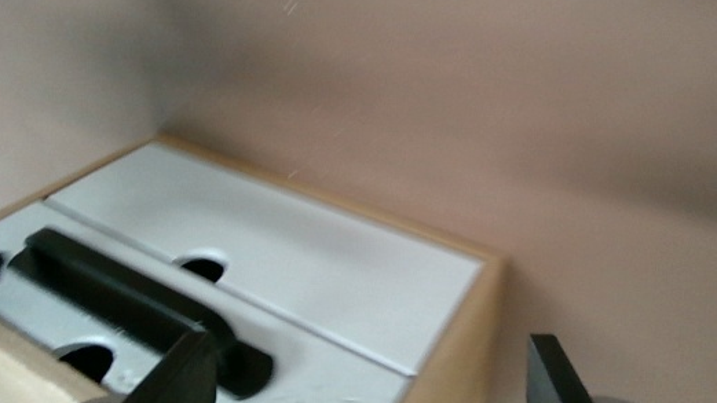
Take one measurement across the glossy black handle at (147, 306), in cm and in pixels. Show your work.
Real span ≈ 3.0 cm
Opposite edges: (132, 334), (160, 285)
Span in pixels = √((160 − 132)² + (334 − 285)²) = 56 px
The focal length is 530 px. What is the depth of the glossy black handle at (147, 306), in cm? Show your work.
Distance = focal length × real span ÷ span in pixels = 530 × 3.0 ÷ 56 = 28.4 cm
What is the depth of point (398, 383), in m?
0.26
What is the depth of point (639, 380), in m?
0.35
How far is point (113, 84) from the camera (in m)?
0.47
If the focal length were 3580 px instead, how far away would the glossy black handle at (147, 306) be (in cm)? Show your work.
Distance = focal length × real span ÷ span in pixels = 3580 × 3.0 ÷ 56 = 191.8 cm
